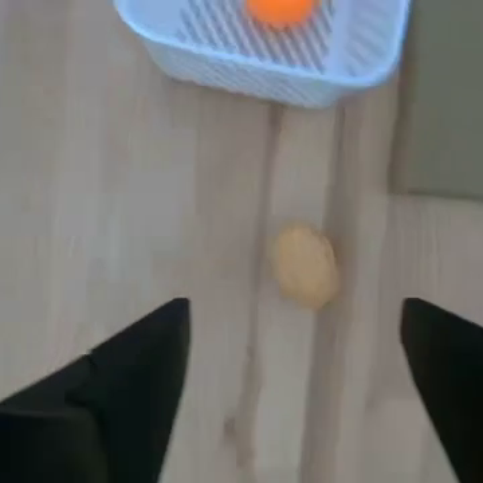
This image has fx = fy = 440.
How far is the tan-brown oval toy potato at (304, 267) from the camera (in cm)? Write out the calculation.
Real size ≈ 6.0 cm
Edge pixels: (294, 223), (315, 309)
Apparent size = √((315 - 294)² + (309 - 223)²) = 89 px
Distance from the camera = focal length × real size / apparent size = 440 × 6.0 / 89 = 29.7 cm
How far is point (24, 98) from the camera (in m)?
0.288
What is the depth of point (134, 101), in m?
0.297
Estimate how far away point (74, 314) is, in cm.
29.7
